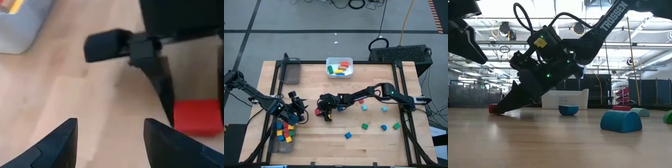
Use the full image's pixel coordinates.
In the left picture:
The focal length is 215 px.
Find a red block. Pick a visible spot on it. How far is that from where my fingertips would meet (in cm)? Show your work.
Where the fingertips would meet: at (109, 130), depth ≈ 11.0 cm
Red block: at (197, 115), depth ≈ 19.0 cm
Forward = object depth - fingertip depth = 19.0 - 11.0 = 8.0 cm
Right of the fingertips ≈ 8.7 cm
Down from the fingertips ≈ 0.1 cm
Total distance = √(forward² + right² + down²) = √(8.0² + 8.7² + 0.1²) = 11.8 cm
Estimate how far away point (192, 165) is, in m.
0.064
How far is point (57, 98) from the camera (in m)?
0.291
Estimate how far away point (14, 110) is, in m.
0.315
